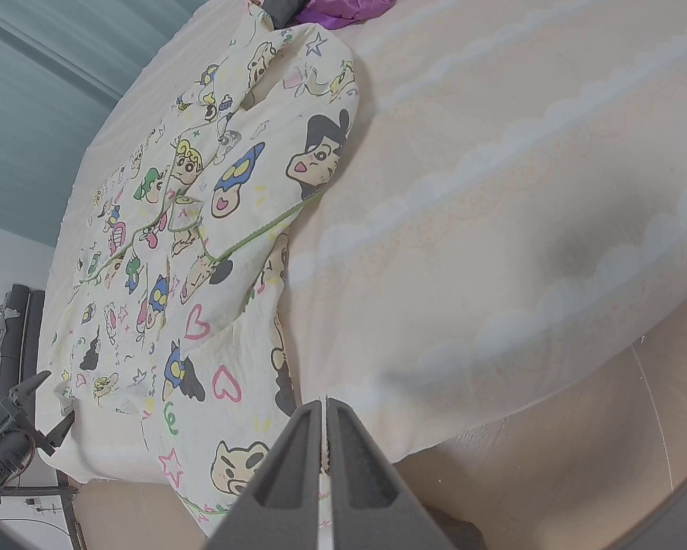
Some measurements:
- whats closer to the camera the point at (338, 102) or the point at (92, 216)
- the point at (338, 102)
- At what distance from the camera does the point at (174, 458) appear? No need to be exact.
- 155 millimetres
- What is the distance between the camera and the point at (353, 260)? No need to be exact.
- 145 millimetres
